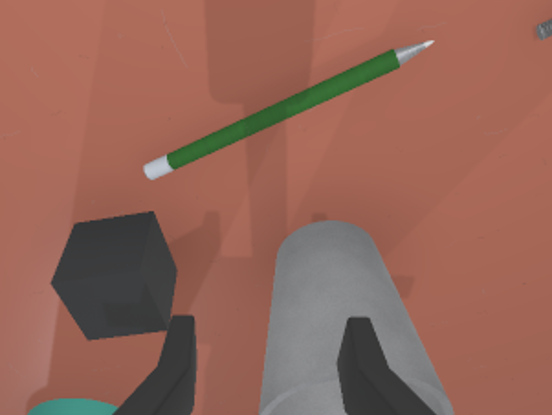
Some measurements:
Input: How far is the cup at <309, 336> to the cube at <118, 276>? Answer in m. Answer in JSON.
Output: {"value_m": 0.086}
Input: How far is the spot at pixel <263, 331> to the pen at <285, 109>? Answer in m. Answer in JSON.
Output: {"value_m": 0.150}
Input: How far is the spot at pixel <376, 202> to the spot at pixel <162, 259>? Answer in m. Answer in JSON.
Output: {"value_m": 0.107}
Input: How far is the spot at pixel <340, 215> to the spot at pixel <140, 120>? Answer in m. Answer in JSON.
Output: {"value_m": 0.104}
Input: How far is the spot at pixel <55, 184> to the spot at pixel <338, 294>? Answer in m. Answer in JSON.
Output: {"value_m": 0.139}
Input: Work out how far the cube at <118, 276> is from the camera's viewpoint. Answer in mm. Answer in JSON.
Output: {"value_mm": 213}
